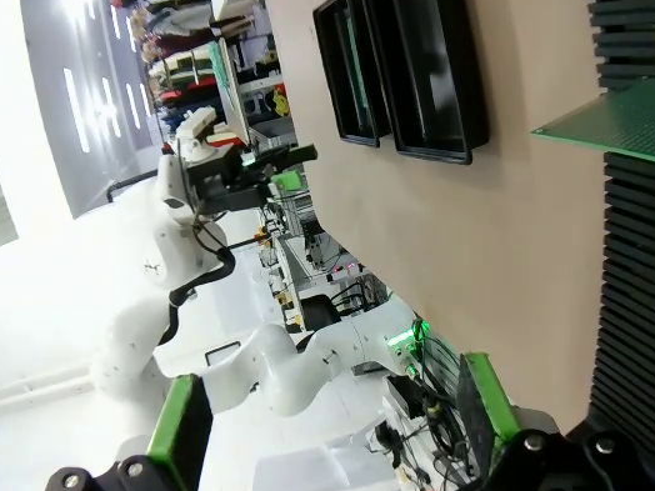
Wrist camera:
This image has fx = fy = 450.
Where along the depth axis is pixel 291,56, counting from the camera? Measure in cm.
approximately 86.1 cm
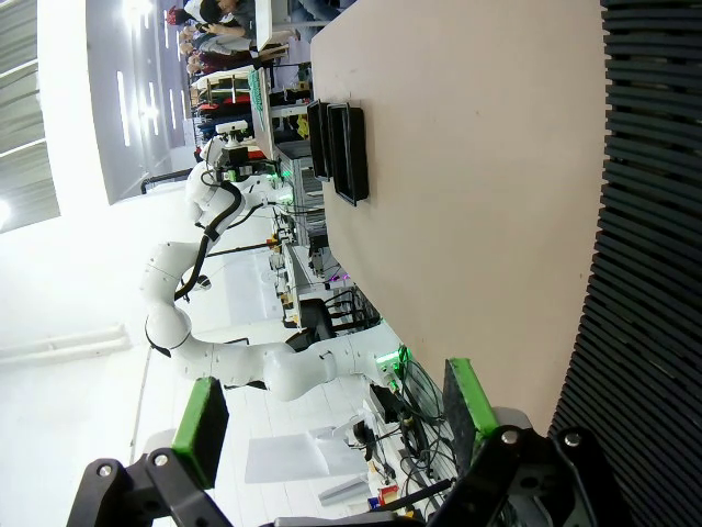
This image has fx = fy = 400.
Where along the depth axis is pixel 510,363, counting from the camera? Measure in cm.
approximately 38.5 cm
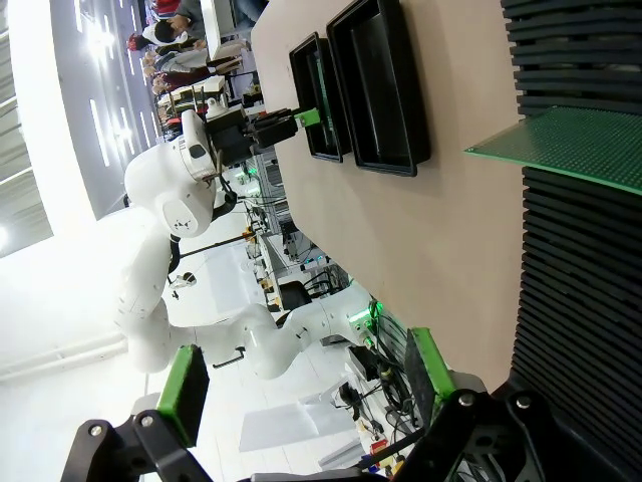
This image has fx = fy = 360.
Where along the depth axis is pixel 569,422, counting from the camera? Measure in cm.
approximately 21.1 cm
